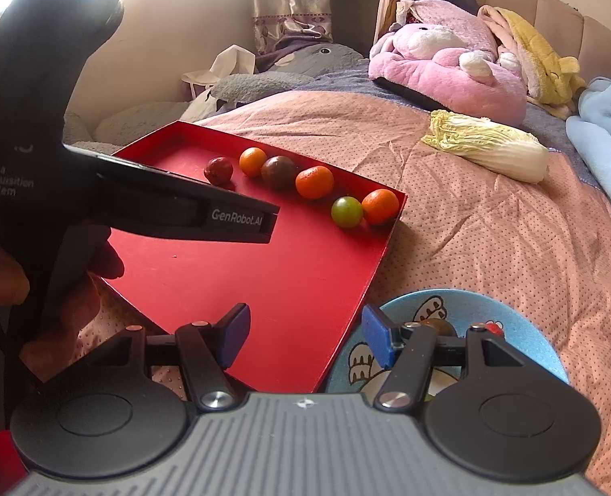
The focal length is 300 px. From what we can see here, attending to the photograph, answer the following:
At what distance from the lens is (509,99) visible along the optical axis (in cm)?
41.5

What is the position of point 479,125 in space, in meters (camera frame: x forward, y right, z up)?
(0.378, 0.266, 0.185)

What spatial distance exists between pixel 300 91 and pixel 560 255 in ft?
1.904

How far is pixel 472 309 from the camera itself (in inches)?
8.65

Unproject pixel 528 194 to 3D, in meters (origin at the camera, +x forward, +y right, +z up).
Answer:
(0.337, 0.317, 0.073)

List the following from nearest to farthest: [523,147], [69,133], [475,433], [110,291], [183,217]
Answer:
[475,433]
[183,217]
[110,291]
[523,147]
[69,133]

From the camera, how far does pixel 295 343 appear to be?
0.209 m

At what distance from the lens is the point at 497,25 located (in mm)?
795

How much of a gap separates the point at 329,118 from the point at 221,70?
2.823 ft

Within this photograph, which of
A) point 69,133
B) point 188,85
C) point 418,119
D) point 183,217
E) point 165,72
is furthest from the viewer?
point 188,85

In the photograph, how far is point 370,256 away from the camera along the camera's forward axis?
27.1 cm

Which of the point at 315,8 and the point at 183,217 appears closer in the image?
the point at 183,217

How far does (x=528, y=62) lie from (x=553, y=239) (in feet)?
3.026

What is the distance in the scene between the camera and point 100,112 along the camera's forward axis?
90.2cm

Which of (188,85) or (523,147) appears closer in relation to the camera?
(523,147)

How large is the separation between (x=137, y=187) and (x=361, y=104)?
0.504m

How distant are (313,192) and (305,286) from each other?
0.106m

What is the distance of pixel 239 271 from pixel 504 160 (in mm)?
394

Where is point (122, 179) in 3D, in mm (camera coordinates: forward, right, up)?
(76, -54, 20)

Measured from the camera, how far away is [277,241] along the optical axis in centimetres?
27.6

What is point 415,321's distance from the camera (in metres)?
0.221

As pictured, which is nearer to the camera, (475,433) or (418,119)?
(475,433)

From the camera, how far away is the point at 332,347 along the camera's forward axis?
20.8 centimetres
